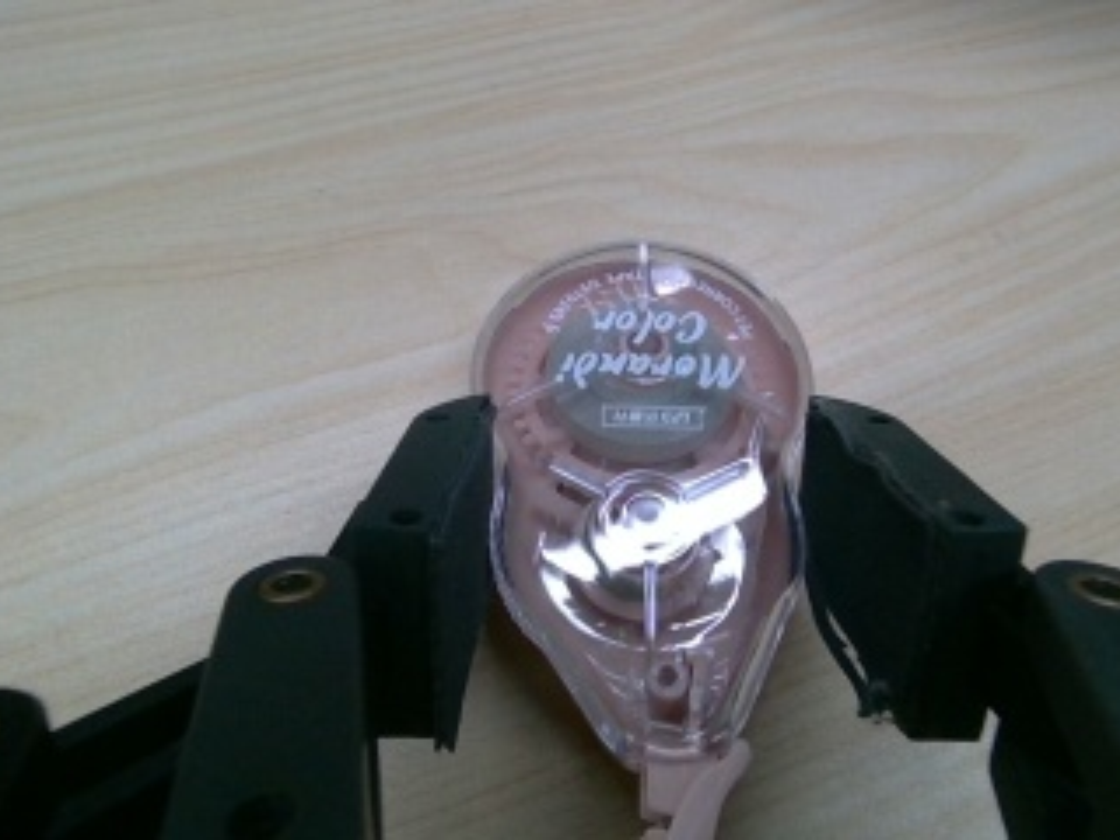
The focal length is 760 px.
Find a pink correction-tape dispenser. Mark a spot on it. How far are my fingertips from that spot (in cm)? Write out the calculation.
Where the fingertips would meet: at (649, 470), depth ~ 11.4 cm
Pink correction-tape dispenser: at (638, 372), depth ~ 9.9 cm
Ahead = object depth - fingertip depth = 9.9 - 11.4 = -1.5 cm
Right of the fingertips ~ -0.3 cm
Down from the fingertips ~ -1.4 cm
Straight-line distance = sqrt(ahead**2 + right**2 + down**2) = sqrt((-1.5)**2 + (-0.3)**2 + (-1.4)**2) = 2.1 cm
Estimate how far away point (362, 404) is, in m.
0.13
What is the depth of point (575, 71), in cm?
17.4
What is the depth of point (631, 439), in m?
0.10
